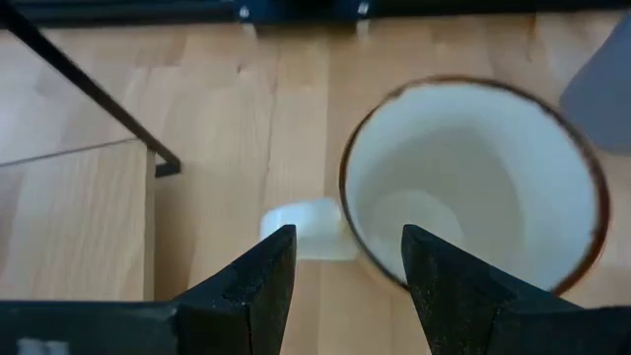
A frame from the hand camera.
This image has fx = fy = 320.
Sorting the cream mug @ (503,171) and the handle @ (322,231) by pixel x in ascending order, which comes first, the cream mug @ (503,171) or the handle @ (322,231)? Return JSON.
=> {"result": "the handle"}
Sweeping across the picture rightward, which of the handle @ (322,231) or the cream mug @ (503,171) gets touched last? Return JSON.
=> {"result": "the cream mug"}
